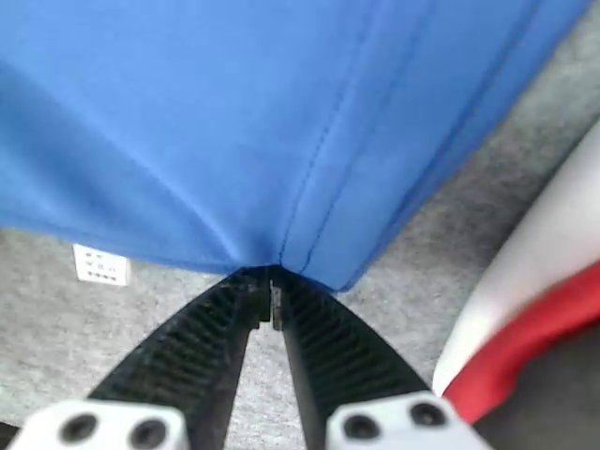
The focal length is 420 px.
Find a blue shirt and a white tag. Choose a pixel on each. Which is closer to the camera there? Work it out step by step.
Blue shirt: pixel (235, 122), depth ~ 10.1 cm
White tag: pixel (101, 264), depth ~ 14.1 cm
Compare the depths: 10.1 < 14.1
Closer: blue shirt
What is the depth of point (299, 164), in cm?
10.7
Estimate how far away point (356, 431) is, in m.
0.076
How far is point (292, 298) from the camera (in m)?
0.114
